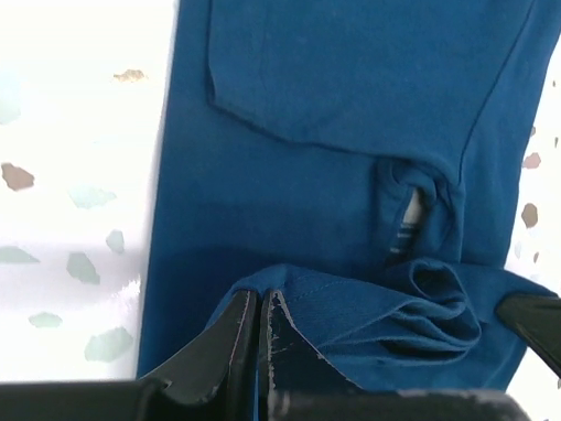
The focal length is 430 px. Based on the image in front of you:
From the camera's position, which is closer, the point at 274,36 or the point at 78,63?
the point at 78,63

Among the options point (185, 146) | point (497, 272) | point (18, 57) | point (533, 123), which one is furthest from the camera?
point (533, 123)

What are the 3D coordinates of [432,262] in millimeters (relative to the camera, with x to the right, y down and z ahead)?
(74, 25, 207)

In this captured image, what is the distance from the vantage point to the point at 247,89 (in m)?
0.18

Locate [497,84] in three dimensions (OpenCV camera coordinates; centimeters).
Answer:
(11.6, -6.7, 22.9)

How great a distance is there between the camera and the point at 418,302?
0.18 metres

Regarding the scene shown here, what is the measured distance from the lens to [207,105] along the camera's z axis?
0.17 m

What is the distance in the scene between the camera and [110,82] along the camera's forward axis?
16.0 centimetres

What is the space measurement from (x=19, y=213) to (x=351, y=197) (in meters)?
0.14

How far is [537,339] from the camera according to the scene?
20.8 cm

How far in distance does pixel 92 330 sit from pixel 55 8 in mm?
120

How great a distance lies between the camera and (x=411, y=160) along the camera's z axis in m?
0.21

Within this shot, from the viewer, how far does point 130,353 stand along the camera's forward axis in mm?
183

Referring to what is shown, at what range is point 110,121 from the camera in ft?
0.53

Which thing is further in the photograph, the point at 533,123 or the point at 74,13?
the point at 533,123

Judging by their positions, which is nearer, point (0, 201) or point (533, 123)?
point (0, 201)

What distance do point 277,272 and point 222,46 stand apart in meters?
0.09

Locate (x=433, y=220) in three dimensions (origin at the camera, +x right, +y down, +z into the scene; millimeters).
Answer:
(80, 6, 224)

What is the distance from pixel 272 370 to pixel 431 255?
0.17m

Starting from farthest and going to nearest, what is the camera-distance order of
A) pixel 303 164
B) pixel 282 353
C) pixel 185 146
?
pixel 303 164 → pixel 185 146 → pixel 282 353

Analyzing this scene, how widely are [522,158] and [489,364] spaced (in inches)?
4.79

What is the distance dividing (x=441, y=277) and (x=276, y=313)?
126 mm

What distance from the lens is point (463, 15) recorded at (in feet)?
0.72
